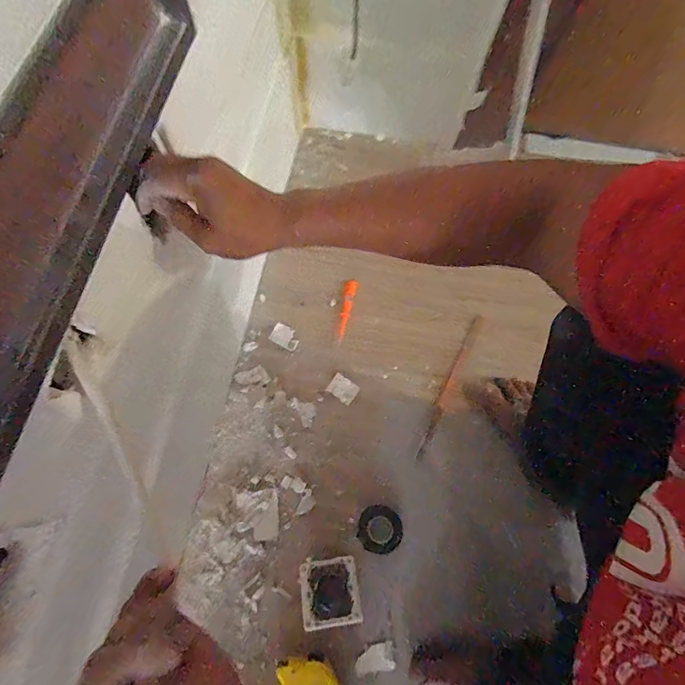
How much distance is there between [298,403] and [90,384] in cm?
36.9

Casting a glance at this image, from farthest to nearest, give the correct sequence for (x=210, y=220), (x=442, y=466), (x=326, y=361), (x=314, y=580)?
(x=326, y=361)
(x=442, y=466)
(x=314, y=580)
(x=210, y=220)

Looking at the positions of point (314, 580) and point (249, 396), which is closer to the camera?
point (314, 580)

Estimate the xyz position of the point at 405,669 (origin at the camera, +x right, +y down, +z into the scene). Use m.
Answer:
(0.088, 0.456, 0.528)

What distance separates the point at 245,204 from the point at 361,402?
400 mm

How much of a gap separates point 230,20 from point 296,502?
2.654 ft

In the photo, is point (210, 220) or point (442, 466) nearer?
point (210, 220)

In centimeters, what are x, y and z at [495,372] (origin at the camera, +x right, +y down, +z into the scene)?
(26.9, 5.3, 68.1)

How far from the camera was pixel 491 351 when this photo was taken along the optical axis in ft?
2.282

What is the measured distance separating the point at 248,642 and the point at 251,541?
13.1cm

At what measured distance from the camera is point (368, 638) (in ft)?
1.784

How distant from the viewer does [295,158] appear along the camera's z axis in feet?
2.729

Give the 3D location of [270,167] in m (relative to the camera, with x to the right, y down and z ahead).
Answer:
(-0.155, -0.377, 0.842)

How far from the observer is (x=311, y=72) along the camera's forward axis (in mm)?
734

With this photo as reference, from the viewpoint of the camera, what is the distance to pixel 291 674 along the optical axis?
505 mm

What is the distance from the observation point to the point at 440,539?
0.568m

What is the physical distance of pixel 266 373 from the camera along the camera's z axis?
26.03 inches

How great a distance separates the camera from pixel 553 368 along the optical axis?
0.435m

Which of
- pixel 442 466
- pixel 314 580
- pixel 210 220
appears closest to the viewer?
pixel 210 220

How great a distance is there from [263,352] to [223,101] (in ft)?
1.614

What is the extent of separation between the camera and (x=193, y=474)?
1.976ft

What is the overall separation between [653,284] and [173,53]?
48.3cm
